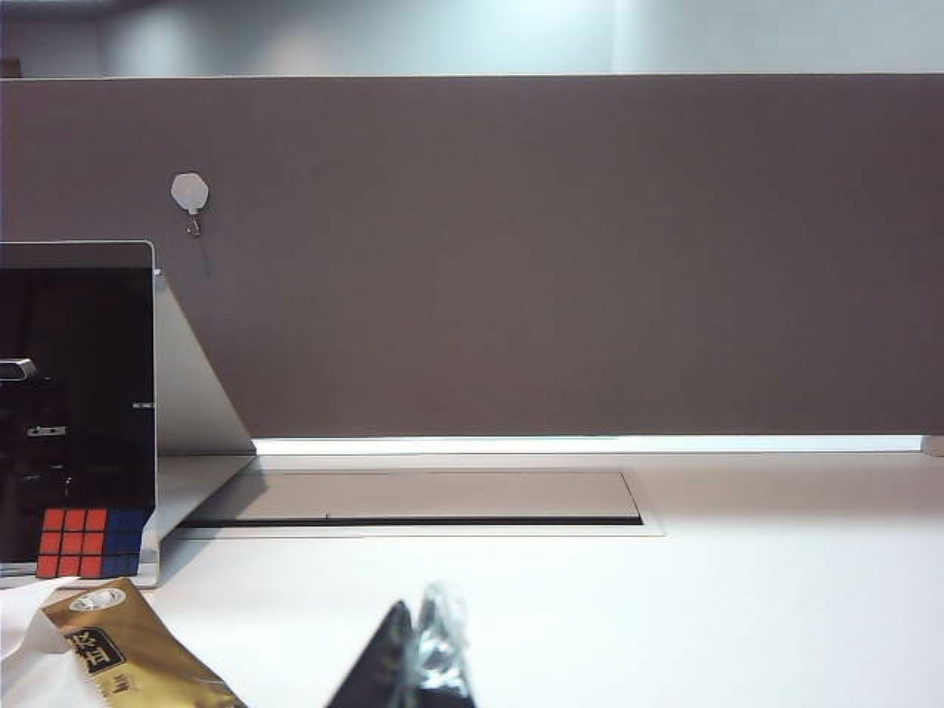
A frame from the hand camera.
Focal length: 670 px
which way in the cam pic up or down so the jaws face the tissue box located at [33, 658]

down

